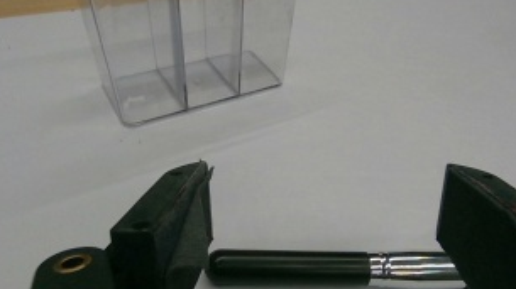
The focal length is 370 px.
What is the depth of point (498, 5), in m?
0.498
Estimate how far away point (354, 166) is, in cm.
24.8
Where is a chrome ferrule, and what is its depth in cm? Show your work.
Pixel: (400, 269)
Opposite edges: (417, 252), (417, 288)
Size in the image = 288 - 252 = 36 px
Physical size ≈ 1.7 cm
Depth = focal length · physical size / size in the image = 370 · 1.7 / 36 = 17.5 cm
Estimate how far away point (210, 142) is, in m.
0.245
